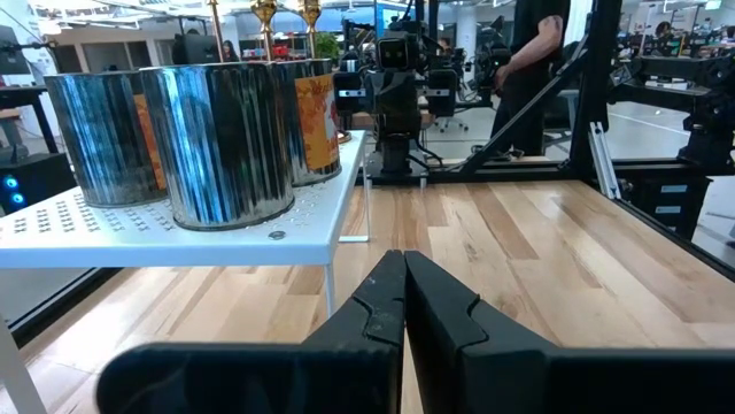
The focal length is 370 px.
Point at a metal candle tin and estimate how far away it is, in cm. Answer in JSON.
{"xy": [213, 101], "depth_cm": 19.6}
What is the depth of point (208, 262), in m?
0.204
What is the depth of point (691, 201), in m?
0.725
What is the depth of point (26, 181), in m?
3.011
